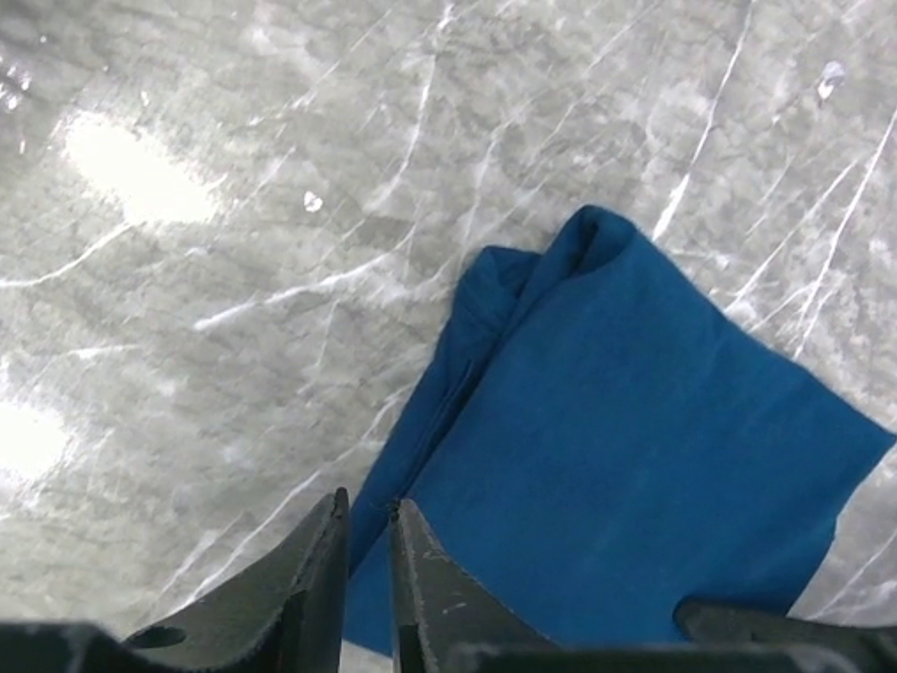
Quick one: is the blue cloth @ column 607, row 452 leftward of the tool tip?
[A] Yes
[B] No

B

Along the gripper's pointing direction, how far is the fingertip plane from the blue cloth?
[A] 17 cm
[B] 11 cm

B

